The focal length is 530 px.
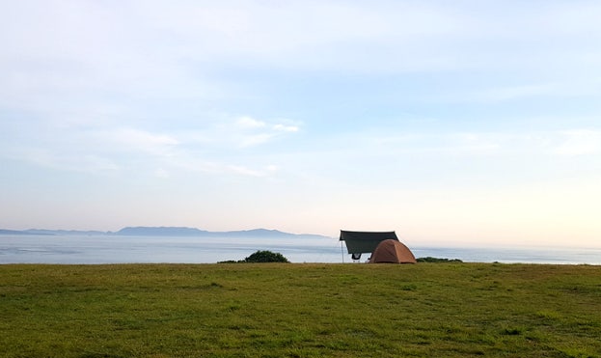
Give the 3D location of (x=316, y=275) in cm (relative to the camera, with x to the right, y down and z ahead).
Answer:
(70, 414, 2266)

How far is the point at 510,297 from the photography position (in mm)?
16230

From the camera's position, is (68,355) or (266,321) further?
(266,321)

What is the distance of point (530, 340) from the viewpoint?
10219mm

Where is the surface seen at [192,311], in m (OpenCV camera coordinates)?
(-2.72, 3.33, 13.25)

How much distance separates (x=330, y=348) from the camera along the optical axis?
931 cm

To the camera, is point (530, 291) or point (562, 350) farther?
point (530, 291)

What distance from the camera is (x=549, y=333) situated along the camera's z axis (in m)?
10.8

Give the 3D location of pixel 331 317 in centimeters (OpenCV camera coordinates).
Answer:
(73, 329, 1250)

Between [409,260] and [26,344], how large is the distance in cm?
2722

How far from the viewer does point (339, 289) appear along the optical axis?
60.2 ft

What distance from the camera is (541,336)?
409 inches

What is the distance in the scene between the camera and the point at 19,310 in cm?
1335

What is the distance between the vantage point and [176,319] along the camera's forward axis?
1207 cm

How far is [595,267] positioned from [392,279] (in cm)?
1140

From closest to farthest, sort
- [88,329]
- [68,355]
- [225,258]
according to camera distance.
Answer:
1. [68,355]
2. [88,329]
3. [225,258]

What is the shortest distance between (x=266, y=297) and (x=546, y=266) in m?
15.8

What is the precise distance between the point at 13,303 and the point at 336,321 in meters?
9.02

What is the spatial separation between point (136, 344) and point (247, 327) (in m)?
2.54

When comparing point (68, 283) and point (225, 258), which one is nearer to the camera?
point (68, 283)

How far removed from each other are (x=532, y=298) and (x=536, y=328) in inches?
198

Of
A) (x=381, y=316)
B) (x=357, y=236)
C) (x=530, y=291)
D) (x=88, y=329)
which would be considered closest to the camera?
(x=88, y=329)

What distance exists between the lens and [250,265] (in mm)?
28524
